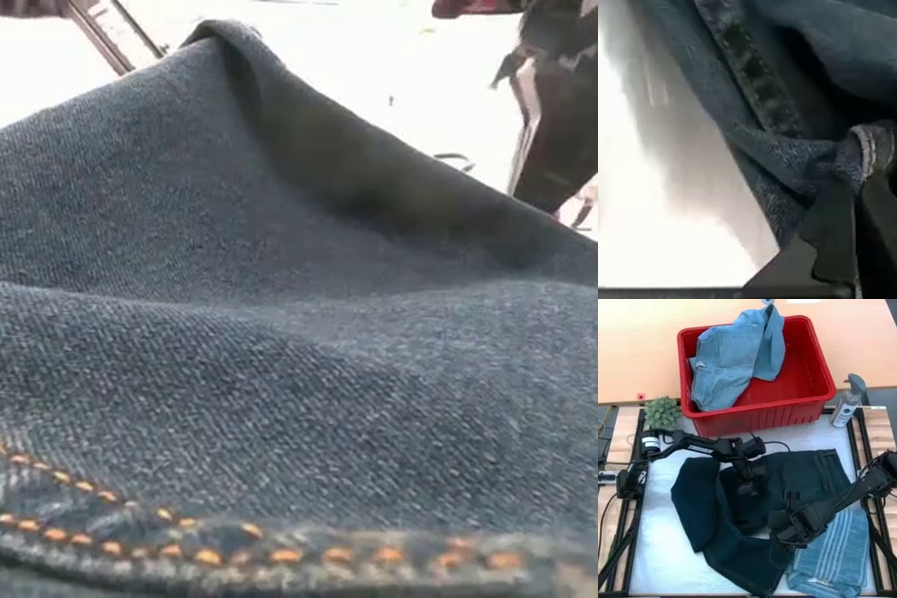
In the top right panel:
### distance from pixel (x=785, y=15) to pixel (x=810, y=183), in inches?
The distance is about 2 in.

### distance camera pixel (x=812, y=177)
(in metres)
0.12 m, roughly.

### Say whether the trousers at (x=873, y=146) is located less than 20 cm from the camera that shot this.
Yep.

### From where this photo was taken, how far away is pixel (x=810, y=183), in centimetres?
That's 12 cm.

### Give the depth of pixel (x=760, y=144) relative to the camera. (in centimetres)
It's 13 cm away.

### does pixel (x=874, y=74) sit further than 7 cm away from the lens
Yep.

